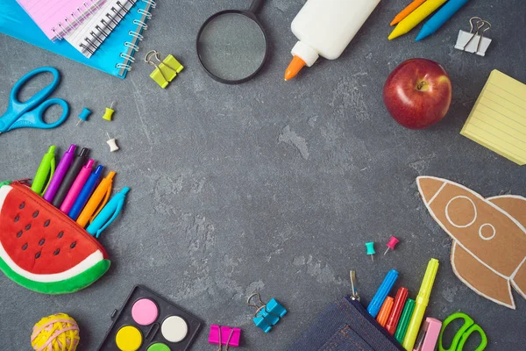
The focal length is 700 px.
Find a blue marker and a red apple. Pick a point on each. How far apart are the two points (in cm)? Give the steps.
Blue marker: at (85, 193), depth ≈ 78.5 cm
Red apple: at (417, 93), depth ≈ 73.6 cm
Gap across the image ≈ 37.7 cm
Depth gap = 78.5 − 73.6 = 4.9 cm
Total distance = √(gap across the image² + depth gap²) = √(37.7² + 4.9²) = 38.0 cm
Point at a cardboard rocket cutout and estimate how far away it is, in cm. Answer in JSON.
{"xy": [481, 236], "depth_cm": 78.5}
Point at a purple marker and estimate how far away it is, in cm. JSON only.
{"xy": [60, 174], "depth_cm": 78.2}
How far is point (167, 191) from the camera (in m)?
0.792
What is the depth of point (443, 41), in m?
0.790
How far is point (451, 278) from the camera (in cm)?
78.5
